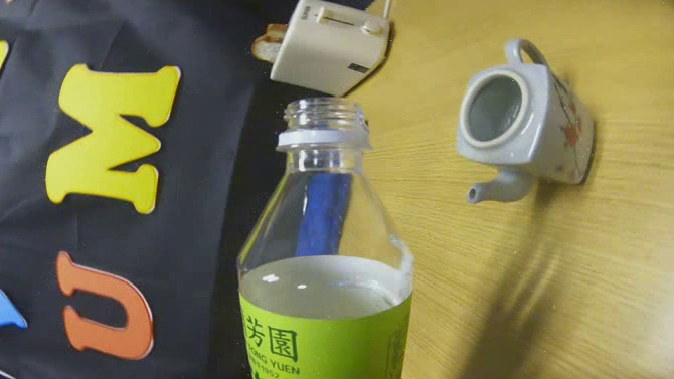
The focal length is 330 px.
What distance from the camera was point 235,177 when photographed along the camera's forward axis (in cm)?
62.6

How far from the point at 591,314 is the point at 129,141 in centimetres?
74.4

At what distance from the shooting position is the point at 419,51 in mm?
379

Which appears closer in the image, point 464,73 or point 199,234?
point 464,73

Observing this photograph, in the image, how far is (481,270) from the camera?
0.625 ft

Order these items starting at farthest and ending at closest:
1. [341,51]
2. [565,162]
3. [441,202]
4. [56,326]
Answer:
1. [56,326]
2. [341,51]
3. [441,202]
4. [565,162]

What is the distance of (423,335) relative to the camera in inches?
8.64

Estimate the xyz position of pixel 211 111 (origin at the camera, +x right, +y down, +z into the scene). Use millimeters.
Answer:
(-251, -195, 614)

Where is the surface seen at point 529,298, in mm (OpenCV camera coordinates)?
(109, 62, 146)

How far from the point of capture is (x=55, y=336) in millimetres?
523

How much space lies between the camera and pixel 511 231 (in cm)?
17.7

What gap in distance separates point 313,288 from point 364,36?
478mm

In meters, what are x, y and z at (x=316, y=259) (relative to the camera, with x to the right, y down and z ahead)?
(-0.006, 0.022, 0.089)

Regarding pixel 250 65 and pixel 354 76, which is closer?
pixel 354 76

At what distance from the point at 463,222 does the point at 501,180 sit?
0.090 metres

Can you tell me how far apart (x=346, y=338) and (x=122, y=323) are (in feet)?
2.528

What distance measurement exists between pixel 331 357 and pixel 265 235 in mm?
46

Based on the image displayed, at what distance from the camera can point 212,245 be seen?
0.618m

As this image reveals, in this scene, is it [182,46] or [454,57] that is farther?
[182,46]

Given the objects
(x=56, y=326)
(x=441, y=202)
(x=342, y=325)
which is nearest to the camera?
(x=342, y=325)

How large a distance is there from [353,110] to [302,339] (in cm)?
8.3

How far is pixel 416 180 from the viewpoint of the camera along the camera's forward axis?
0.303 m

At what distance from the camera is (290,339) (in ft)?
0.267
